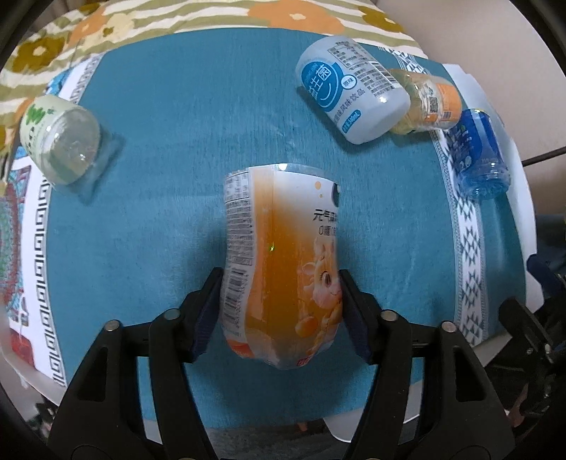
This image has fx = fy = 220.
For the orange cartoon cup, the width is 47 millimeters.
